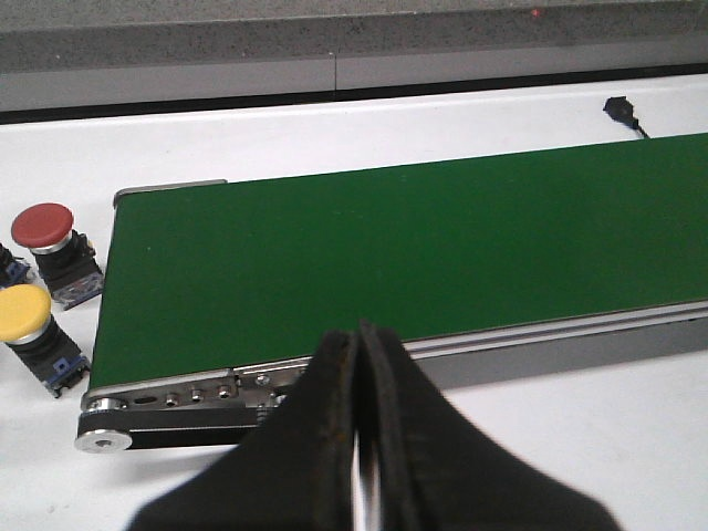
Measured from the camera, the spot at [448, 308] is 0.332 meters away.
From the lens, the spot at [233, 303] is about 0.332 meters away.
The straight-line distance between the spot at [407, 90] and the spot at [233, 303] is 0.356 meters.
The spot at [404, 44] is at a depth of 0.541 meters.
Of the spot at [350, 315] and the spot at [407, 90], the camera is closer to the spot at [350, 315].
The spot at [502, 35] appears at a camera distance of 0.544 meters.
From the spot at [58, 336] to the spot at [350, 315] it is 0.184 meters.
